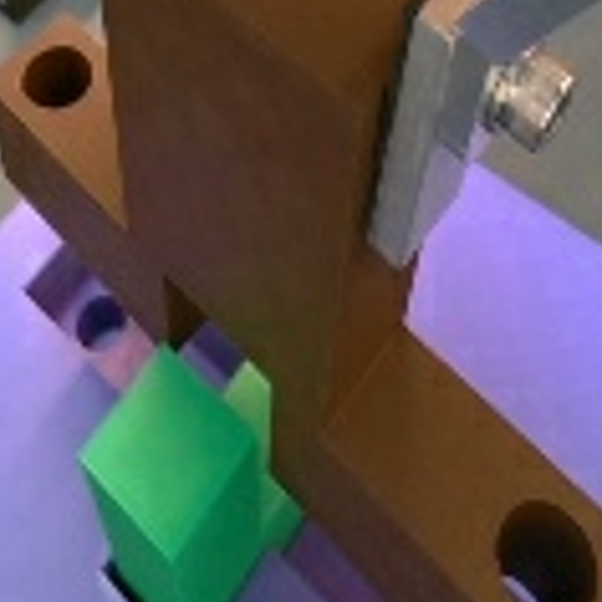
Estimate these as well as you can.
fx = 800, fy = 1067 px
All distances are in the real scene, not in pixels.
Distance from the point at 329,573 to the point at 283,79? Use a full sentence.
The estimated distance from the point at 329,573 to the point at 283,79 is 15.4 centimetres.
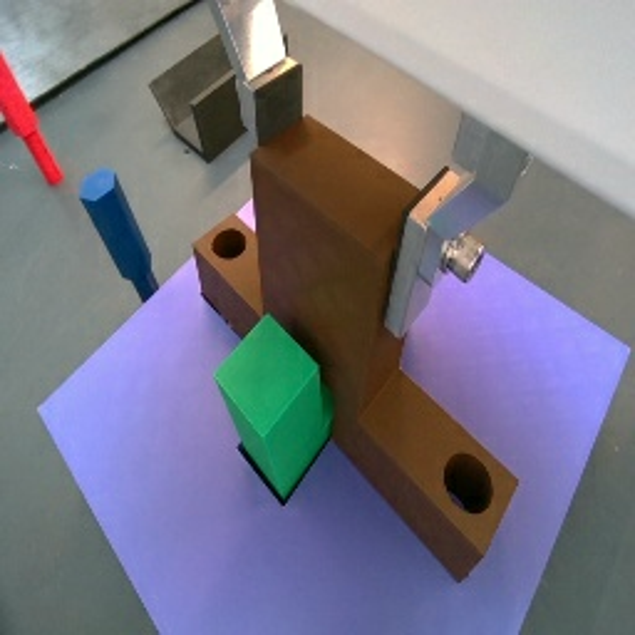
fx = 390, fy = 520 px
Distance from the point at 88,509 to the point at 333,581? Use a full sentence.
The estimated distance from the point at 88,509 to the point at 333,581 is 16.8 centimetres.
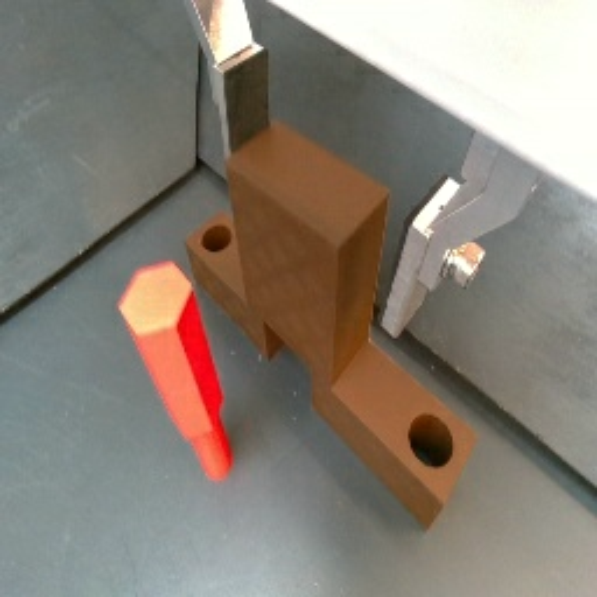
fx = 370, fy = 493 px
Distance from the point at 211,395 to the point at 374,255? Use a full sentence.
The estimated distance from the point at 211,395 to the point at 374,255 is 7.7 centimetres.
